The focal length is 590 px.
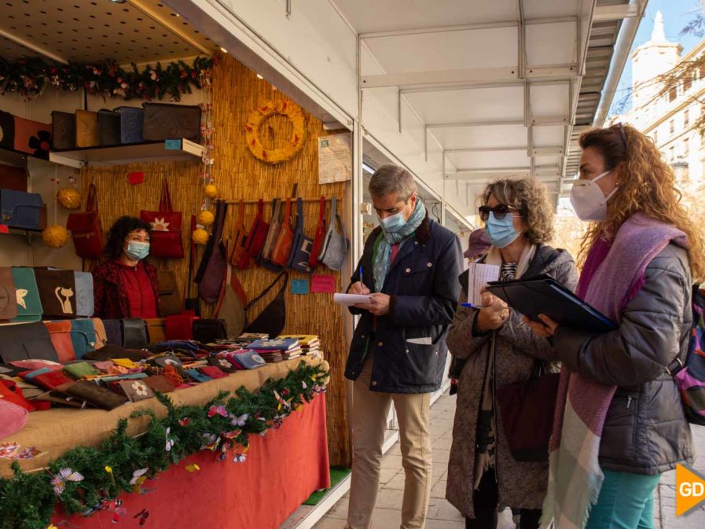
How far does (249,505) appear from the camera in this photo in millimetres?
2611

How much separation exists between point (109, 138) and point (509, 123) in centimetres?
431

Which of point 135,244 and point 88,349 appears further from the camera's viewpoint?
point 135,244

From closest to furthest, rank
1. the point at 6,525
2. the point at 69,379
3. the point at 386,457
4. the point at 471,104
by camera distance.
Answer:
the point at 6,525, the point at 69,379, the point at 386,457, the point at 471,104

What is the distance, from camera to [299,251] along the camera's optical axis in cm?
406

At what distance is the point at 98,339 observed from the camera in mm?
2976

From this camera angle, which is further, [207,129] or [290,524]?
[207,129]

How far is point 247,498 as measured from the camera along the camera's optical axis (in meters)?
2.60

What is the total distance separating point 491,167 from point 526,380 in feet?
26.7

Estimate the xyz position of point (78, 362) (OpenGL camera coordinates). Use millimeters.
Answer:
(-1043, -375, -2255)

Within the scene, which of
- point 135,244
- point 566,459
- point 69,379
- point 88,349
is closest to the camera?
point 566,459

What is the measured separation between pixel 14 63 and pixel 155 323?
2366mm

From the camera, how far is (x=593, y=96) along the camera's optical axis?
213 inches

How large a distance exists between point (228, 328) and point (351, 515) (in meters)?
1.72

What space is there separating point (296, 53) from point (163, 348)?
173cm

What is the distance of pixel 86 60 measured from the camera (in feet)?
14.6

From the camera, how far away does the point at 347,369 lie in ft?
9.28

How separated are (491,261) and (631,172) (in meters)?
0.83

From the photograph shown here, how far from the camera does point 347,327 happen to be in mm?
4148

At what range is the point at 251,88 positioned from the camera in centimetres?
430

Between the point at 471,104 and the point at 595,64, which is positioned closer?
the point at 595,64

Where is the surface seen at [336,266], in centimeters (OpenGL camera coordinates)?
(-11, -1, -407)

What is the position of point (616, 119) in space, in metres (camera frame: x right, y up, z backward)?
(1.81, 1.00, -4.10)
